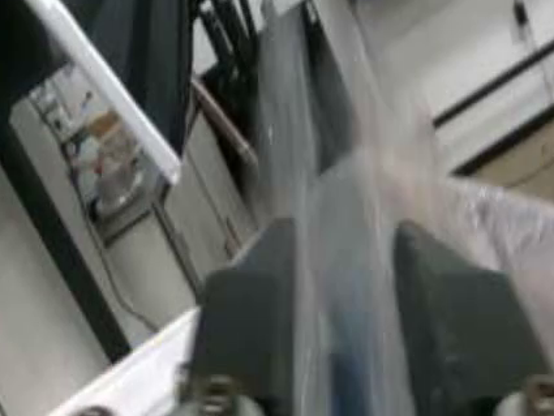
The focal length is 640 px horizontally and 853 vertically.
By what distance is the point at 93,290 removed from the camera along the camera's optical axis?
1.364m

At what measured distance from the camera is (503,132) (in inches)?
110.58

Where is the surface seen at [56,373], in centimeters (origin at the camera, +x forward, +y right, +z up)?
(122.8, -42.8, -24.5)

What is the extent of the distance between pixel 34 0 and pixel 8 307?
0.422 meters

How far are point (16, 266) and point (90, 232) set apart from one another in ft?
1.226

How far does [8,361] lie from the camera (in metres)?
1.111

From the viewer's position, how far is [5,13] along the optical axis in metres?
1.135

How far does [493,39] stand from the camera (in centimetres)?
274.0

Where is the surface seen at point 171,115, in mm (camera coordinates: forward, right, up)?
(1159, -191, 122)

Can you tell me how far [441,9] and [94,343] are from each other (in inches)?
74.80

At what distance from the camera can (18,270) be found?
48.51 inches

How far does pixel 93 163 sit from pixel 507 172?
171.4cm

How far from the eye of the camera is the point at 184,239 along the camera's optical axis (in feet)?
6.209

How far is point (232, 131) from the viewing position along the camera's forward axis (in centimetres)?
261.1

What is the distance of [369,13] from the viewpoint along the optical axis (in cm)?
266.7

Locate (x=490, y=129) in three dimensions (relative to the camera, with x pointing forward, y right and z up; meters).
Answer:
(2.805, 0.953, 0.254)
